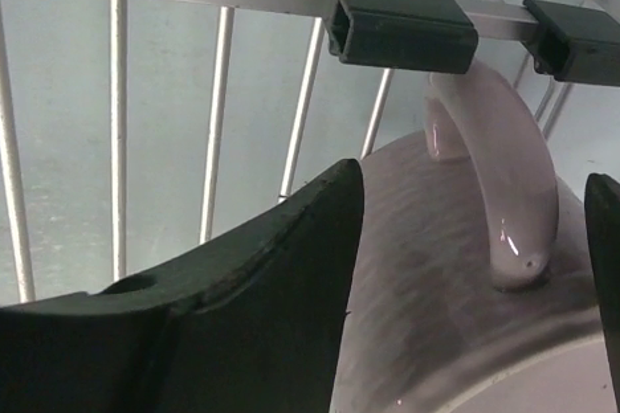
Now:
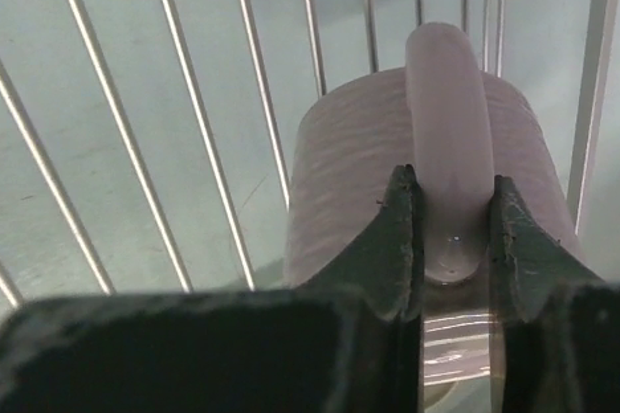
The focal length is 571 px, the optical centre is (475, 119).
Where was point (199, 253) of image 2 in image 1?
hidden
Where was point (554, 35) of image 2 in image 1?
hidden
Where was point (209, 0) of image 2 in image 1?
[192, 120]
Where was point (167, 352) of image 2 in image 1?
on the gripper
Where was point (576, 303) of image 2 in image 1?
on the gripper
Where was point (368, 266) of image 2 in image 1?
on the gripper
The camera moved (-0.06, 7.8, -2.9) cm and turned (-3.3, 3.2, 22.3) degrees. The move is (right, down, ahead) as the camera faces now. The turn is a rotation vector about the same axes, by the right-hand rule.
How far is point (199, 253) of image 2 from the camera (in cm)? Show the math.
Match in image 1: hidden, so can't triangulate
Depth by eye ≈ 27.3 cm
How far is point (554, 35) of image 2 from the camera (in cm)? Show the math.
Match in image 1: hidden, so can't triangulate
Depth by eye ≈ 38.0 cm
